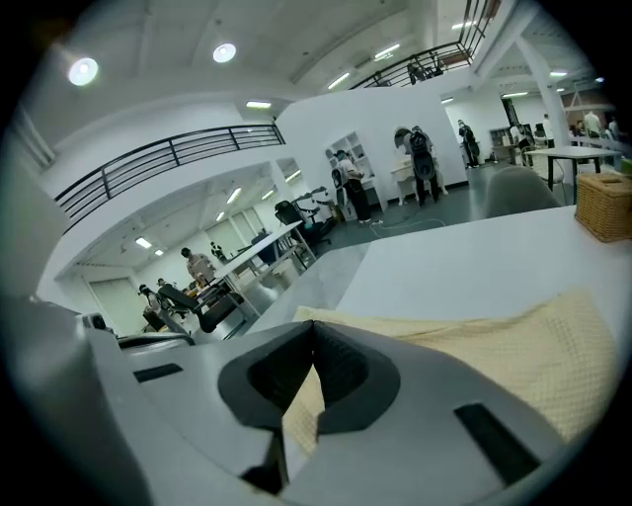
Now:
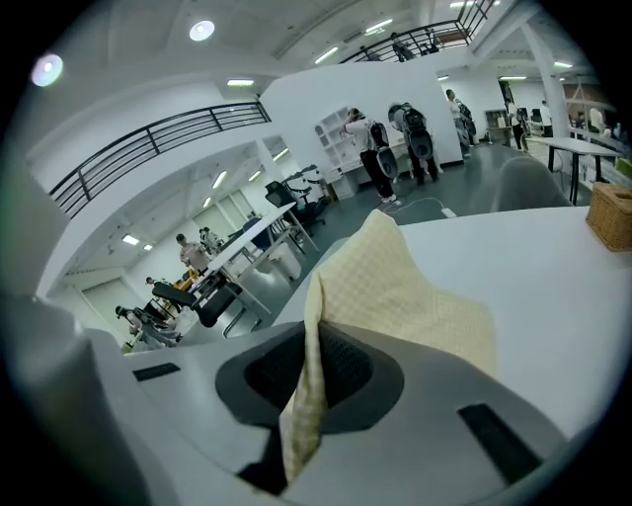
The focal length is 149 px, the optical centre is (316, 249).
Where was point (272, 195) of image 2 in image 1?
[281, 213]
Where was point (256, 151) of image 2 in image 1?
[270, 171]
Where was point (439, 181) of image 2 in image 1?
[443, 202]
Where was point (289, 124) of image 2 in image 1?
[302, 147]
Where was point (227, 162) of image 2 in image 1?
[242, 180]
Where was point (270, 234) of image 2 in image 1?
[275, 250]
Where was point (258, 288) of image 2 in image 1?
[260, 301]
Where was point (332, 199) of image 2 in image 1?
[339, 220]
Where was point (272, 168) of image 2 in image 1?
[283, 188]
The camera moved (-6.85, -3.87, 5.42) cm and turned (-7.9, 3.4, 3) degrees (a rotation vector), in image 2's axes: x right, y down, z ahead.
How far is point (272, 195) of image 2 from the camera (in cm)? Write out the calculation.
Same point in image 1: (281, 213)
Lens distortion: small
Corrected for the turn = (281, 213) rotated by (7.9, -3.4, -3) degrees = (267, 192)
Parallax in x = 267 − 272 = -5 px, too small to triangulate
Estimated depth ≈ 252.6 cm
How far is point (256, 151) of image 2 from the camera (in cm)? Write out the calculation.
Same point in image 1: (270, 171)
Lens distortion: too large to triangulate
Estimated depth ≈ 328.8 cm
